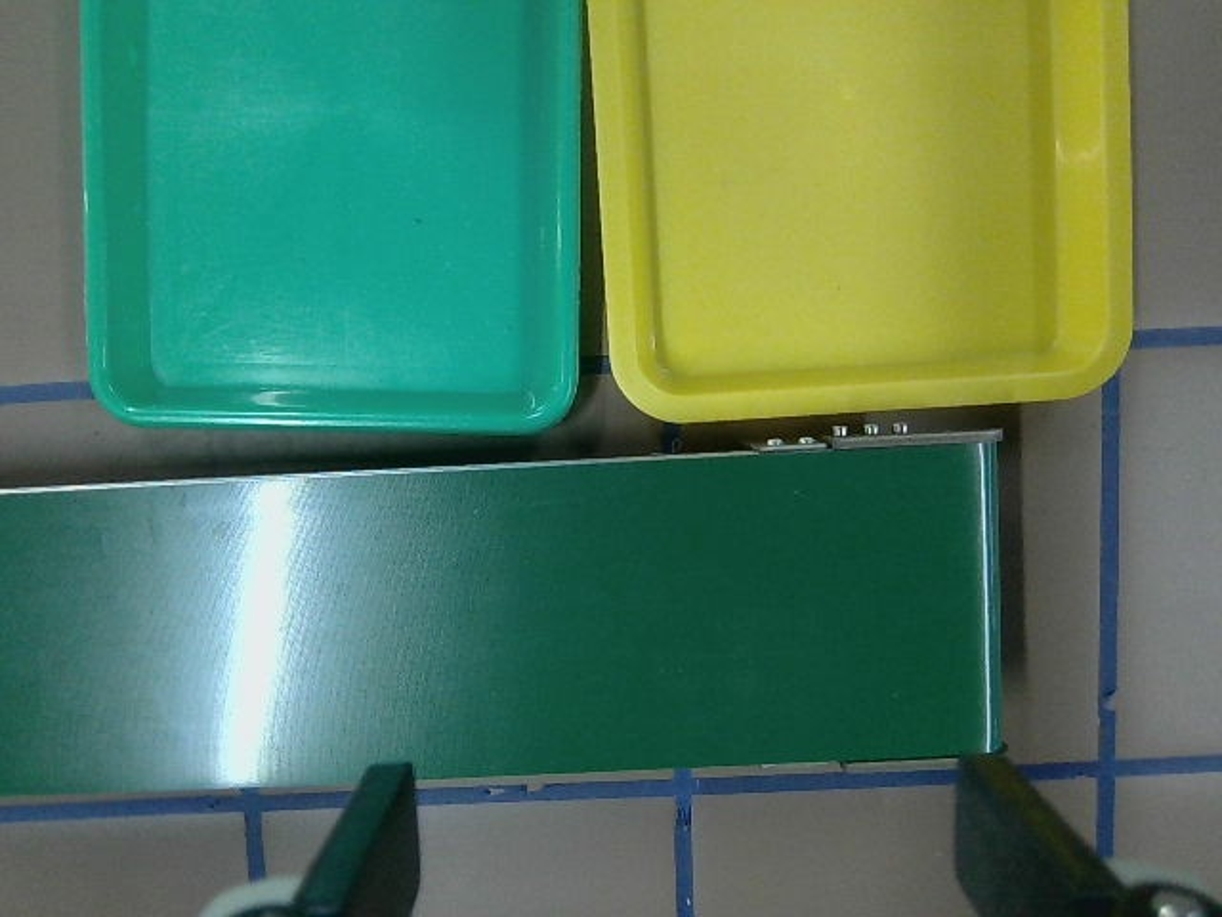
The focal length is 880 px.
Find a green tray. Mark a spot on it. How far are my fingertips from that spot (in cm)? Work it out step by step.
Where the fingertips would meet: pixel (682, 784), depth ≈ 16.0 cm
Green tray: pixel (333, 186), depth ≈ 46.8 cm
Ahead = object depth − fingertip depth = 46.8 − 16.0 = 30.8 cm
Right of the fingertips ≈ -16.4 cm
Down from the fingertips ≈ -20.1 cm
Total distance = √(ahead² + right² + down²) = √(30.8² + (-16.4)² + (-20.1)²) = 40.3 cm
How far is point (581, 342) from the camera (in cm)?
47.6
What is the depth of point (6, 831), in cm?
50.5
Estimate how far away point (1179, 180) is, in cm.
46.5
